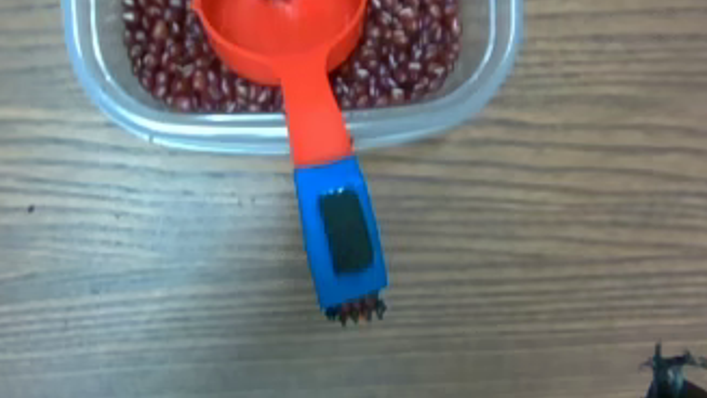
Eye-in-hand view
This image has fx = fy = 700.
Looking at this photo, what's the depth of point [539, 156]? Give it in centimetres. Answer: 32.4 cm
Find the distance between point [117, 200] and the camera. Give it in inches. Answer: 11.9 in
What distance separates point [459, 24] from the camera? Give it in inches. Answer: 10.9 in
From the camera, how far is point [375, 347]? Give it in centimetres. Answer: 32.0 cm
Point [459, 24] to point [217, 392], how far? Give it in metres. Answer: 0.188 m
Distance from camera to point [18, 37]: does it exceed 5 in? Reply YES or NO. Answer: YES
